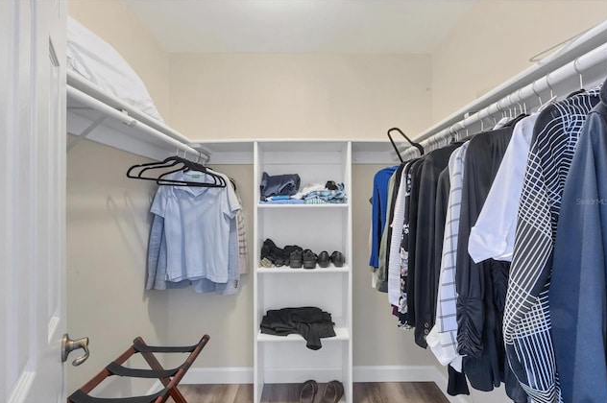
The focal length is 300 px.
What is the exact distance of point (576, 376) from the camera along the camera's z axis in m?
0.54

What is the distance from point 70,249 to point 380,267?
1.39 m

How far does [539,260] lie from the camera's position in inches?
24.2

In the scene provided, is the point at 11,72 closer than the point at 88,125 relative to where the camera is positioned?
Yes

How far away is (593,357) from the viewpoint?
1.71 ft

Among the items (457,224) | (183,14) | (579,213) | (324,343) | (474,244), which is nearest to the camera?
(579,213)

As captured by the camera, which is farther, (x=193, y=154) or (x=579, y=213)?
(x=193, y=154)

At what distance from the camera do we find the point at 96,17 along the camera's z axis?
58.9 inches

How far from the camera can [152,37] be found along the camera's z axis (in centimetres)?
204

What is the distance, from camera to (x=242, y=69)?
2254 millimetres

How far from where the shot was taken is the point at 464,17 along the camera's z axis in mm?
1855

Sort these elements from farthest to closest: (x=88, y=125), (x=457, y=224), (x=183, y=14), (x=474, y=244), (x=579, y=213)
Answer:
(x=183, y=14) → (x=88, y=125) → (x=457, y=224) → (x=474, y=244) → (x=579, y=213)

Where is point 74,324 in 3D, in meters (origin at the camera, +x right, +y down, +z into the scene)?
(-0.96, 0.52, 1.27)

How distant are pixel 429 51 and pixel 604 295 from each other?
2.17 meters

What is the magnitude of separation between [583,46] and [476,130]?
24.3 inches

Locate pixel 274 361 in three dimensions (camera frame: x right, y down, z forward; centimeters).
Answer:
(-21, 116, 220)

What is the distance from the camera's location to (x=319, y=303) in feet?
7.21

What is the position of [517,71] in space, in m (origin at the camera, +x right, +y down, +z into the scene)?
(0.99, -0.60, 1.40)

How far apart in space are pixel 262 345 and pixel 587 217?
2009 mm

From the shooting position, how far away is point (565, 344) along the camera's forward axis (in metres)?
0.58

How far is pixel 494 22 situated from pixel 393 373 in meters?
2.31

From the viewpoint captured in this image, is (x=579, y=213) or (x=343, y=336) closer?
(x=579, y=213)

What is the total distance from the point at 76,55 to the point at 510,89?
59.3 inches
